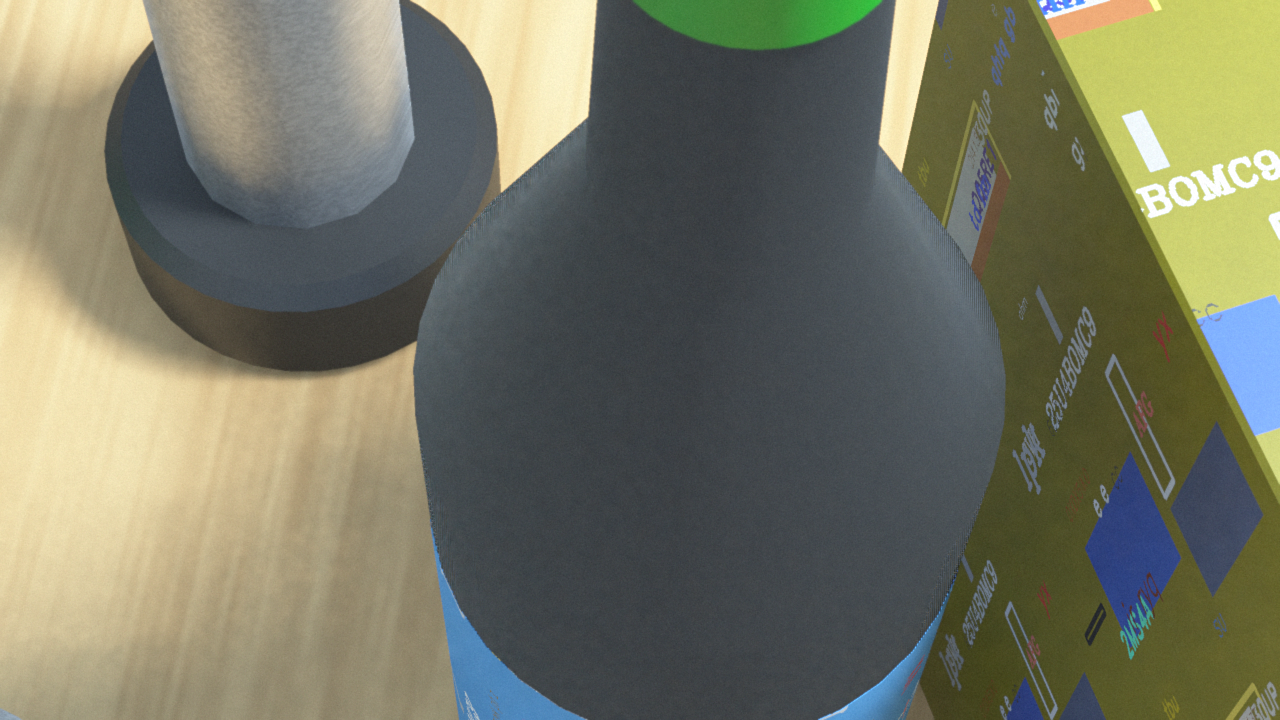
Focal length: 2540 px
### Report the depth value at the spot at pixel (x=414, y=329). I need it in centimetres. Round it. Number only.
52

### The spot at pixel (x=490, y=41) or the spot at pixel (x=1232, y=129): which one is farther away from the camera?
spot at pixel (x=490, y=41)

### Which of these is closer to the viewer: the spot at pixel (x=1058, y=576) or the spot at pixel (x=282, y=209)?
spot at pixel (x=1058, y=576)

### What's the range from the camera to the spot at pixel (x=1196, y=541), in centimetres? Round it. Number only.
33

### Please compute the straight-line distance between the spot at pixel (x=1058, y=576) and the spot at pixel (x=282, y=209). I need it in centimetres. Round it. Number only.
18

### How far away from the viewer does the spot at pixel (x=1075, y=575) sit, in centimetres? Round it. Number only.
38

